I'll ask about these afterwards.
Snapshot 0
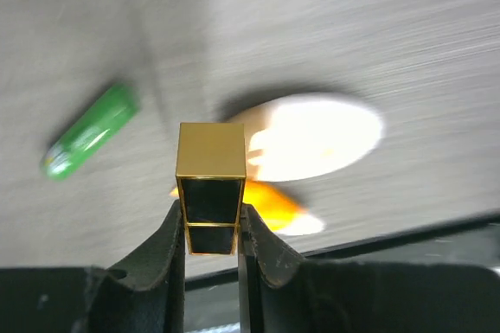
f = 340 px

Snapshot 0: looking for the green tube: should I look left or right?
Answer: Left
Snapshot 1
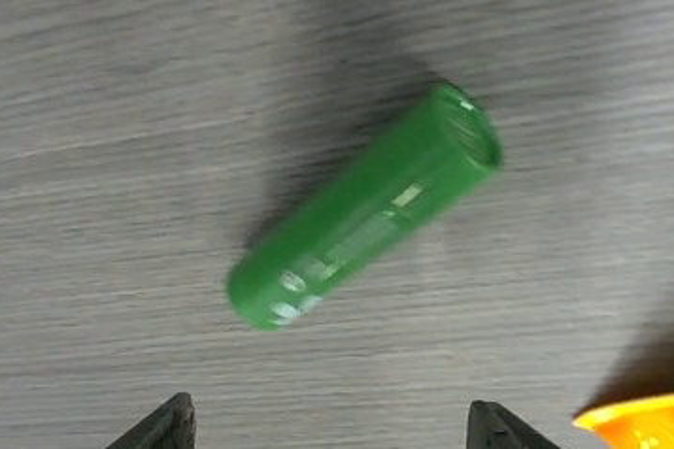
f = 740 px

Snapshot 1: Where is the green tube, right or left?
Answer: Right
